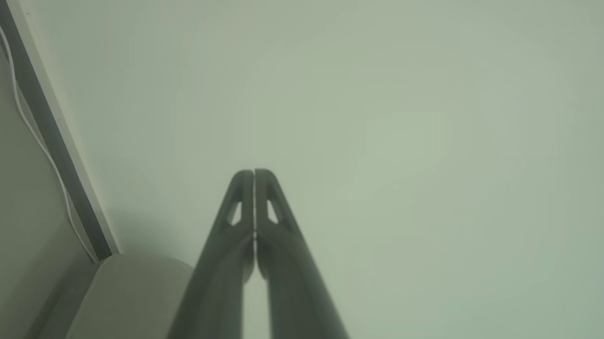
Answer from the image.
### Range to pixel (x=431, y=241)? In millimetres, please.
That's 889 millimetres.

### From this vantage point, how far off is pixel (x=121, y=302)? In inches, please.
About 25.4 inches from the camera.

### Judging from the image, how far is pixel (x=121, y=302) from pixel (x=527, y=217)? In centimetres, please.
91.7 centimetres

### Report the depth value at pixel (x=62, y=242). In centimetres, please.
73.9 centimetres or so.

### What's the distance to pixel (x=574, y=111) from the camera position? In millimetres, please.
Somewhere near 699 millimetres.

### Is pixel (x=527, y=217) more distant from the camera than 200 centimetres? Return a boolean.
false

